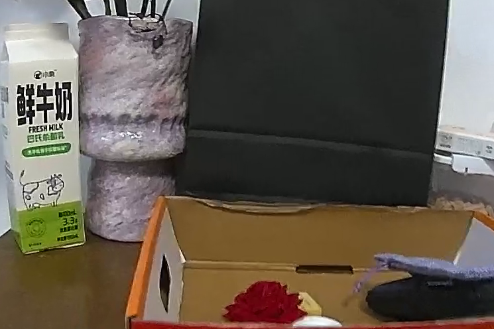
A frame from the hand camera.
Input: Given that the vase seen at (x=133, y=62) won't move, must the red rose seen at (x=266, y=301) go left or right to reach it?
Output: left
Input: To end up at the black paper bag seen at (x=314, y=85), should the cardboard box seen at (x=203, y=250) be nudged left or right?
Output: right
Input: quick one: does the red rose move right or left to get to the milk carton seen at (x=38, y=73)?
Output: left
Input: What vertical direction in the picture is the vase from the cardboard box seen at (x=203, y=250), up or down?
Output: up
